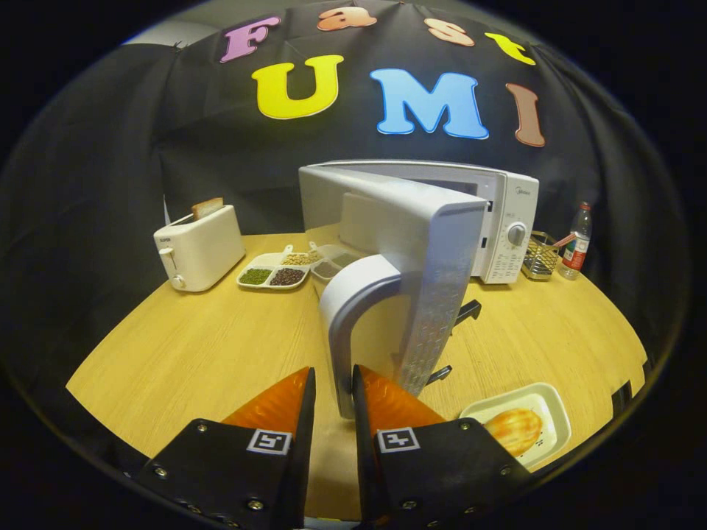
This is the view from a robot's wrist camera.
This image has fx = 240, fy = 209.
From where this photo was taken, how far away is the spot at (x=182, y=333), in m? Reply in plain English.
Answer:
The depth of the spot at (x=182, y=333) is 0.322 metres.
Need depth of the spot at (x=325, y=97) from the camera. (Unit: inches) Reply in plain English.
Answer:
The spot at (x=325, y=97) has a depth from the camera of 22.4 inches.
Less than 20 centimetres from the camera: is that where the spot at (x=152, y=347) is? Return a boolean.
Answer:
false
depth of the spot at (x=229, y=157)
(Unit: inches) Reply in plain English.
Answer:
The camera is separated from the spot at (x=229, y=157) by 25.8 inches.
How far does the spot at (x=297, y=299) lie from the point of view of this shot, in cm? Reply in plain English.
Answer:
The depth of the spot at (x=297, y=299) is 42.4 centimetres.
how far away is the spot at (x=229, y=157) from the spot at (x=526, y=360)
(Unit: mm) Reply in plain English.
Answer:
distance from the spot at (x=526, y=360) to the spot at (x=229, y=157) is roughly 957 millimetres
